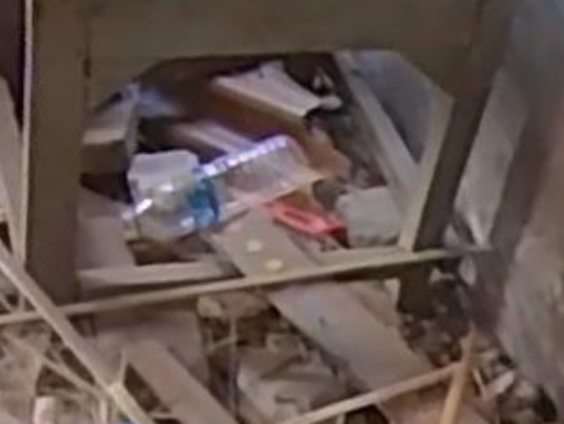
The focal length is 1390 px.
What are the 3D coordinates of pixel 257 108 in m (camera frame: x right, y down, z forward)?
(-0.028, -0.117, 1.577)

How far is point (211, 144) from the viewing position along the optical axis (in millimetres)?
1565

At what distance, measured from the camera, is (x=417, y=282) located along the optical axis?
4.831 ft

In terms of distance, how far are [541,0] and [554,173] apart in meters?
0.162

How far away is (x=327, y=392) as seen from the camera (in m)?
1.344

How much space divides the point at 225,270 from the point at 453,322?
9.51 inches

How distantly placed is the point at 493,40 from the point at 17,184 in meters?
0.571

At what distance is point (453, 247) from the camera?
4.549 ft

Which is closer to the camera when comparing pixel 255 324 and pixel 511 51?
pixel 511 51

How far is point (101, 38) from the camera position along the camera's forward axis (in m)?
1.120

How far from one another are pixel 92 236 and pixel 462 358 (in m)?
0.402

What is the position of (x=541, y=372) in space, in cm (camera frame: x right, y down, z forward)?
(25.1, 15.5, 134.6)

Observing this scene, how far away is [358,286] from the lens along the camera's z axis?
57.55 inches

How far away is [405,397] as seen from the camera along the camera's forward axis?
128.5 cm

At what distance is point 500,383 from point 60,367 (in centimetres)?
42.9

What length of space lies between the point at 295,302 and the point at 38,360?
247mm

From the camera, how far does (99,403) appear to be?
4.039ft

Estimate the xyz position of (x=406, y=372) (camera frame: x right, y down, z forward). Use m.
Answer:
(0.118, 0.152, 1.321)

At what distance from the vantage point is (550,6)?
1231 millimetres
